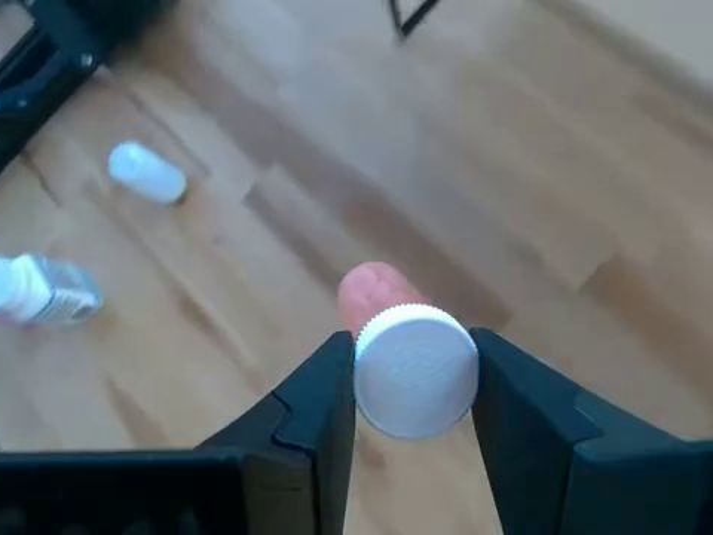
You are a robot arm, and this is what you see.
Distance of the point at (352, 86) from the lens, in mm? 406 mm
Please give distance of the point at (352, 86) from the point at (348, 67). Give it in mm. 19 mm
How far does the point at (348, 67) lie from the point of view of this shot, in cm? 41.0 cm
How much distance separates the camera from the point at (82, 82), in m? 0.472 m
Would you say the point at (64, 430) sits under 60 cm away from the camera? Yes
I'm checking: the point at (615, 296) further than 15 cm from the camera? Yes
